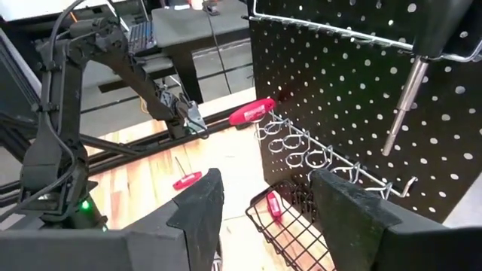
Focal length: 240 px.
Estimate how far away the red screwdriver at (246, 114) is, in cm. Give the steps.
Real size ≈ 8.2 cm
Edge pixels: (229, 123), (275, 100)
Apparent size = √((275 − 229)² + (123 − 100)²) = 51 px
Distance = focal length × real size / apparent size = 240 × 8.2 / 51 = 38.6 cm
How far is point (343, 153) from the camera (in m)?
0.315
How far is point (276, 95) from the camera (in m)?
0.380
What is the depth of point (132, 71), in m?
0.508
